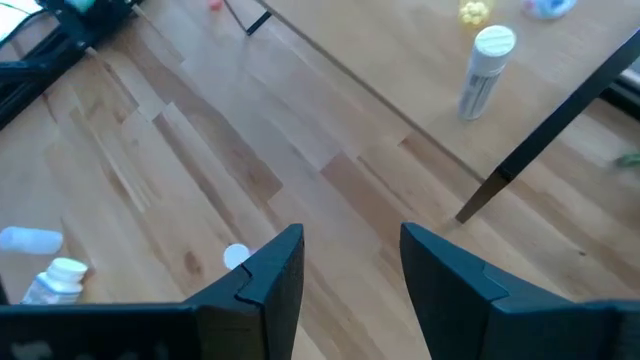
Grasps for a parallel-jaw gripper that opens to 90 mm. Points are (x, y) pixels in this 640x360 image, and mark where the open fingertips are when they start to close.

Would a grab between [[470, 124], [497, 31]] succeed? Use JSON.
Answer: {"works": true}

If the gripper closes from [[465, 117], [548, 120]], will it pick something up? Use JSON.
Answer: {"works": false, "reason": "misses"}

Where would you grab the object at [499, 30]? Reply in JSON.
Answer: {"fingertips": [[447, 67], [518, 84]]}

